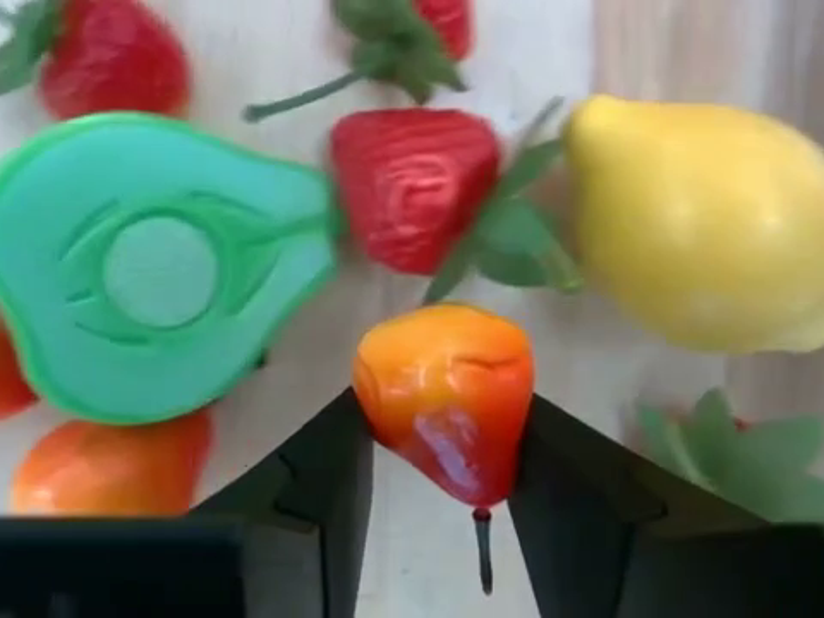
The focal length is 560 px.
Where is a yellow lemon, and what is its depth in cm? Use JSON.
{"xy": [718, 225], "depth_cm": 9.5}
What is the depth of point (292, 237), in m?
0.102
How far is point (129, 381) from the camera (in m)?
0.090
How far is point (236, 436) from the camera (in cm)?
11.8
